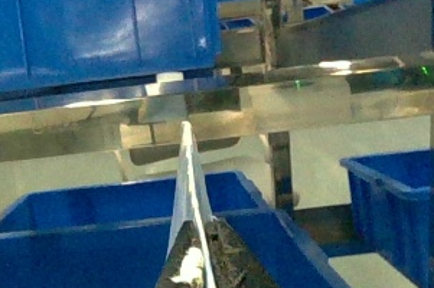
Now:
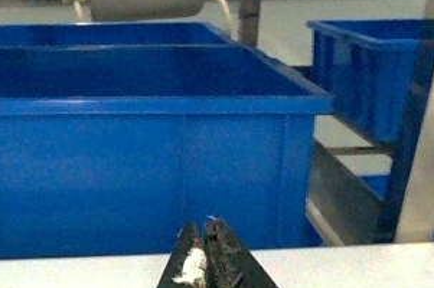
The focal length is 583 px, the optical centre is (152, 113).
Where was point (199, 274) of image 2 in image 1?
on the gripper
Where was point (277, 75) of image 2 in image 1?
[303, 256]
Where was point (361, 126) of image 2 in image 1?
[409, 272]
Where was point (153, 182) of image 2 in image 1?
out of view
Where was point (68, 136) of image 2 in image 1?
out of view
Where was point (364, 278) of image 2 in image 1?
out of view
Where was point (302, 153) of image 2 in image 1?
out of view
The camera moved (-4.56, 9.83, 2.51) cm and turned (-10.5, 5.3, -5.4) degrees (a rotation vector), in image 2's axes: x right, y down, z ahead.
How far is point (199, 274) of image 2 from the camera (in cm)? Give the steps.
In image 1: it moves with the camera, so can't triangulate
Estimated depth ~ 8.3 cm
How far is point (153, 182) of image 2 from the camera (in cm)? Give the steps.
In image 1: out of view, so can't triangulate
Estimated depth ~ 56.9 cm
